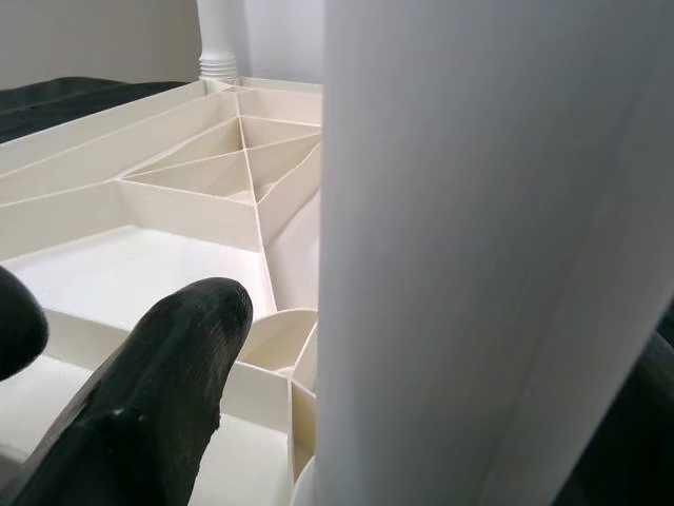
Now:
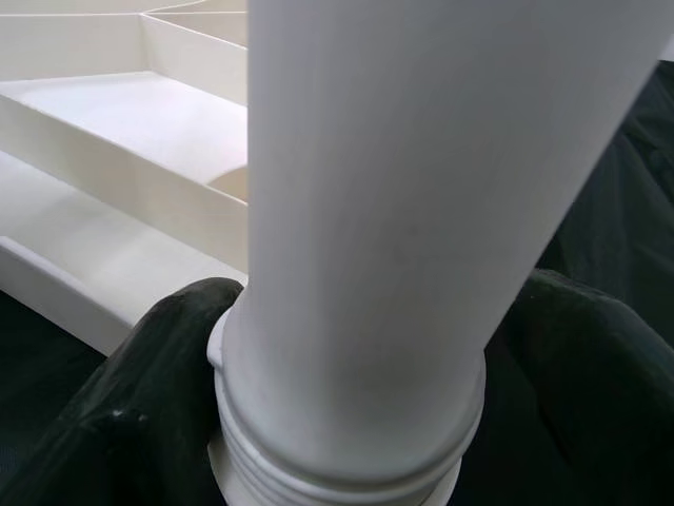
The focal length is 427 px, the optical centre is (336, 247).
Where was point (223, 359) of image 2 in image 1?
out of view
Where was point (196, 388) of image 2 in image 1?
on the gripper
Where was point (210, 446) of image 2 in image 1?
out of view
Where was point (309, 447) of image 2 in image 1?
out of view
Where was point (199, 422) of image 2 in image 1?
on the gripper
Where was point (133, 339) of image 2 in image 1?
on the gripper
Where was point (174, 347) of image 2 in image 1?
on the gripper
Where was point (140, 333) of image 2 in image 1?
on the gripper
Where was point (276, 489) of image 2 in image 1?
out of view
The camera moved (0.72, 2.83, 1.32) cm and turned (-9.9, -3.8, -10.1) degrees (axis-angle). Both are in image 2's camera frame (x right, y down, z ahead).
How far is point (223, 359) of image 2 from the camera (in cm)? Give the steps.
In image 1: out of view, so can't triangulate
Depth by eye ≈ 6.4 cm
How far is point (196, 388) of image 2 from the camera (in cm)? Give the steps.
In image 1: it moves with the camera, so can't triangulate
Depth by eye ≈ 6.3 cm
